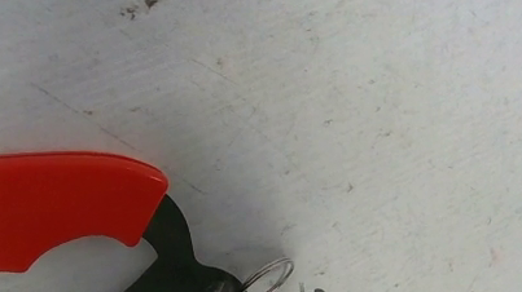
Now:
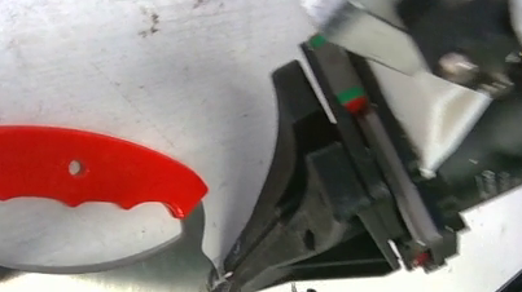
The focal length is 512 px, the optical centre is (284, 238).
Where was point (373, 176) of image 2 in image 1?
out of view
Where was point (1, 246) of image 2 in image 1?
out of view
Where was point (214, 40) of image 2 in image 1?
[274, 0]
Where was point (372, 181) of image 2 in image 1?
out of view
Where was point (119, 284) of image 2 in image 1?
out of view
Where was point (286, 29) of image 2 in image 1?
out of view
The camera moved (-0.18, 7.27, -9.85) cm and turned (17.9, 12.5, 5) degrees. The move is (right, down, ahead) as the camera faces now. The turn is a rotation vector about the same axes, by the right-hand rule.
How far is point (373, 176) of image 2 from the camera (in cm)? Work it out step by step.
In image 1: out of view, so can't triangulate
Depth: about 14.0 cm
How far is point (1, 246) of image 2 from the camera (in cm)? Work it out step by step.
In image 1: out of view, so can't triangulate
Depth: about 18.6 cm
